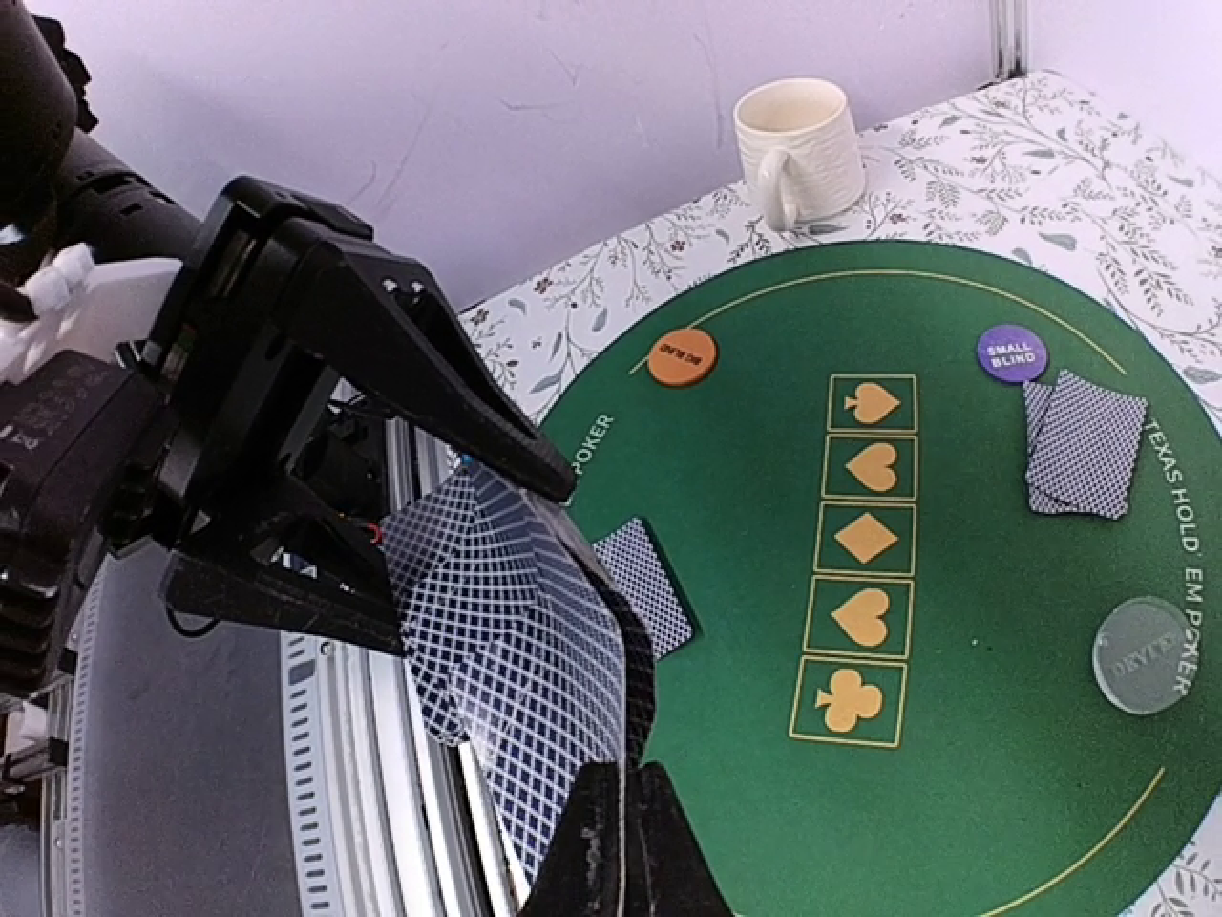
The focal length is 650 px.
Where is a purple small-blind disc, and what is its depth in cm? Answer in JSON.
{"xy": [1011, 352], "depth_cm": 35.6}
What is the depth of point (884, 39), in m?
0.517
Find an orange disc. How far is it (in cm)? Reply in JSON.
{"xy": [682, 356], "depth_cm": 44.9}
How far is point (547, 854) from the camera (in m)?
0.067
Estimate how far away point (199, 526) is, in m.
0.150
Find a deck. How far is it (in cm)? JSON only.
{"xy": [506, 707], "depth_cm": 12.4}
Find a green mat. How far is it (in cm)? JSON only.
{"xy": [993, 765], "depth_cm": 25.2}
